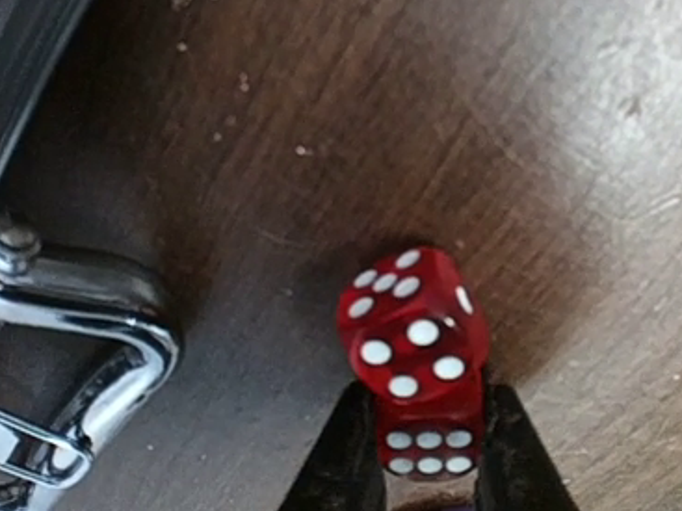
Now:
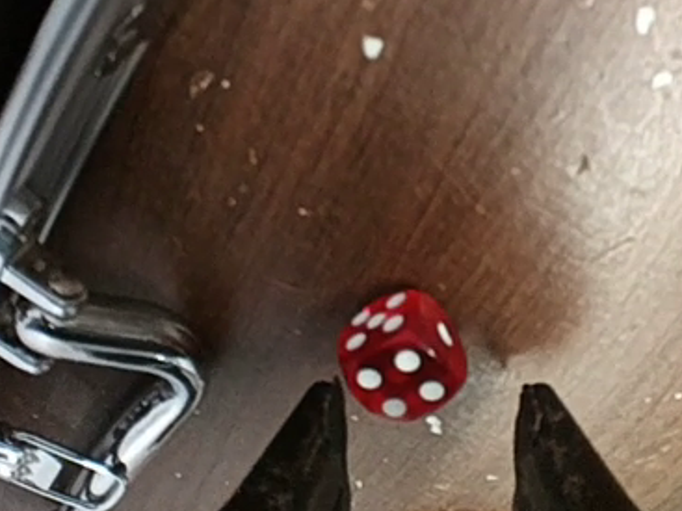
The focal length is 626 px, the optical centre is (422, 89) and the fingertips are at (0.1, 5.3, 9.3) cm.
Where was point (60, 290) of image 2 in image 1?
[7, 241]
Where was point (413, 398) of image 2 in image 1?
[426, 376]
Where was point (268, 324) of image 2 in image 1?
[255, 282]
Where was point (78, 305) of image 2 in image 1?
[30, 259]
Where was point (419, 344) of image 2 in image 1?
[437, 312]
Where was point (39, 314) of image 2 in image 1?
out of view
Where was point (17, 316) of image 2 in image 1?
out of view
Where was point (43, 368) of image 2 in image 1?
out of view
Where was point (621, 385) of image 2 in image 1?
[650, 360]
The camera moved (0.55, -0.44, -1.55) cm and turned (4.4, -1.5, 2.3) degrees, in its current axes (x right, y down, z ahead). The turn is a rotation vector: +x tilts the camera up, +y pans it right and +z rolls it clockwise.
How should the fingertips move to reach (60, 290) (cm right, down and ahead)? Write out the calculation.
Match in image 1: (7, 241)
Lens distortion: too large to triangulate
Depth by eye ≈ 7.5 cm
Right of the camera ≈ -5.1 cm
Down from the camera ≈ 2.8 cm
From the fingertips = (right, down, depth) - fingertips = (-5.1, 2.8, 7.5) - (0.1, 5.3, 9.3) = (-5.2, -2.5, -1.8) cm
If I closed now, would that point be between the fingertips? no
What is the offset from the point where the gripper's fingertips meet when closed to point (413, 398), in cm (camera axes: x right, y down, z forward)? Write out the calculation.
Match in image 1: (426, 376)
Lens distortion: noticeable, but triangulation still works here
Corrected for the turn = (426, 376) rotated by (-4.4, 1.5, -2.3) degrees = (456, 436)
Parallax in x = 456 - 413 = 43 px
Pixels from centre = 456 - 422 = 34 px
Depth = (focal length · move right - pixels from centre · move ahead) / parallax = (626 · 0.55 - 34 · (-1.55)) / 43 = (344.3 - (-52.7)) / 43 = 397 / 43 = 9.2 cm
Right of the camera ≈ -0.1 cm
Down from the camera ≈ 5.0 cm
From the fingertips = (right, down, depth) - fingertips = (-0.1, 5.0, 9.2) - (0.1, 5.3, 9.3) = (-0.2, -0.3, -0.1) cm
If I closed now, would that point be between the fingertips? yes
